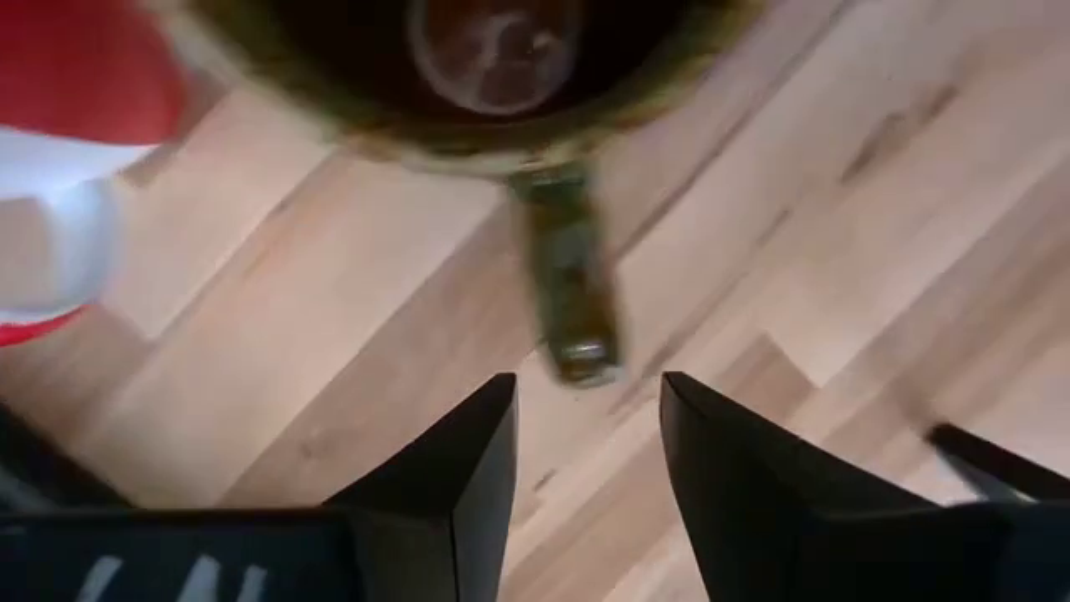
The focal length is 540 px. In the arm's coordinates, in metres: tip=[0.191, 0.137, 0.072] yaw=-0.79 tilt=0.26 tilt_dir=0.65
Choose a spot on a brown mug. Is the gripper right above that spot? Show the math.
Brown mug: pixel (485, 61)
Where the gripper would land: (568, 327)
Error right in the image ≈ -0.029 m
Error up in the image ≈ 0.090 m
Image right, in the arm's axes = (cos(yaw), sin(yaw)) = (cos(-0.79), sin(-0.79)) = (0.704, -0.710)
Image up, in the arm's axes = (-sin(yaw), cos(yaw)) = (0.710, 0.704)
Move = error right × image right + error up × image up = -0.029 × (0.704, -0.710) + 0.090 × (0.710, 0.704) = (0.043, 0.084) m
Goal = tip + move = (0.191, 0.137) + (0.043, 0.084) = (0.234, 0.221) m
Length of the move = √(0.043² + 0.084²) = 0.094 m
Lined up (within 0.02 m)? 0.094 ≥ 0.02, so no
